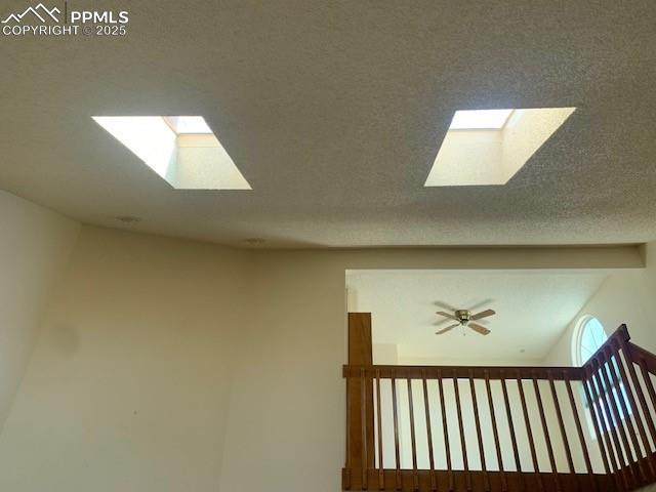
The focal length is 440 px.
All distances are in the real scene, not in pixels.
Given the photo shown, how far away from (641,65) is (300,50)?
164 cm

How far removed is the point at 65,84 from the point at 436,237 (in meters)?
3.43

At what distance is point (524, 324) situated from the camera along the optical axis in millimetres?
6992

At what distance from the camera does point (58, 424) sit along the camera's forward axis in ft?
12.3

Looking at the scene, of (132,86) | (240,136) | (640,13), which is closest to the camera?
(640,13)

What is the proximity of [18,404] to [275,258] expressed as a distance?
267 centimetres

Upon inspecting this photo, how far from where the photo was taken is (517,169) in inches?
125

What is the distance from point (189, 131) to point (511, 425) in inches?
152

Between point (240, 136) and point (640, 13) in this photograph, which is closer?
point (640, 13)

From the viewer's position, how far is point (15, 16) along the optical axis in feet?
6.31

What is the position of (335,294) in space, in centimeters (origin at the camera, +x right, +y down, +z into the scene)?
(8, 53, 477)

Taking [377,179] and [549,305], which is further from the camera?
[549,305]

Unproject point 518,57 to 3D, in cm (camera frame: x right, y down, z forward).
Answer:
(91, -90, 210)

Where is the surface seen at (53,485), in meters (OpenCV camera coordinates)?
(-2.21, 1.93, 3.54)

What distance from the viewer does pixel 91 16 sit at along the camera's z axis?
190 centimetres

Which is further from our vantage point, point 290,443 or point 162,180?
point 290,443

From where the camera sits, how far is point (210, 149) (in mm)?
3660

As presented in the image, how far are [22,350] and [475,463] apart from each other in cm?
760

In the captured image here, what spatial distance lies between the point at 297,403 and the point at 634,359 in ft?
9.46

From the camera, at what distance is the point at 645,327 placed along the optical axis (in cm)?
475

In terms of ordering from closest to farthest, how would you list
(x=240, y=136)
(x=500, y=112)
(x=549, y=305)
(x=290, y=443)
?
(x=240, y=136)
(x=500, y=112)
(x=290, y=443)
(x=549, y=305)

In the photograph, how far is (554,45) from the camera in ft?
6.64

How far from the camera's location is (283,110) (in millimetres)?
2502
